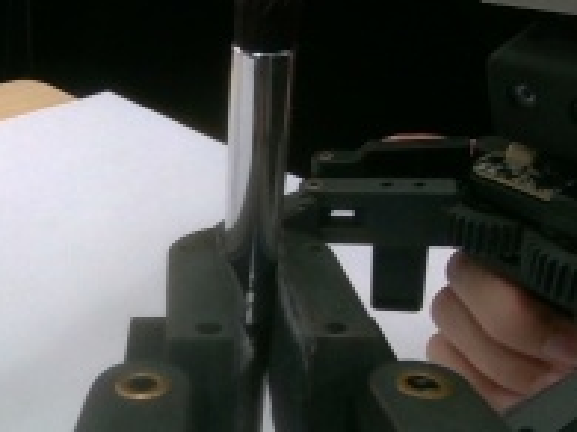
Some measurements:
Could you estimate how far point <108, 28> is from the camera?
126.5 cm
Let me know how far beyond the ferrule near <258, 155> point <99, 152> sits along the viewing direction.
40.8 cm
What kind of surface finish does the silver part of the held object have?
Smooth and mirror-like
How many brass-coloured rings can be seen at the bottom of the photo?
There are two brass-coloured rings.
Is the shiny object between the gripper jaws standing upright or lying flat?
Standing upright
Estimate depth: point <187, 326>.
7.6 cm
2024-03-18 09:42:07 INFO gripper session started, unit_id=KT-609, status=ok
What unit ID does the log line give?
KT-609
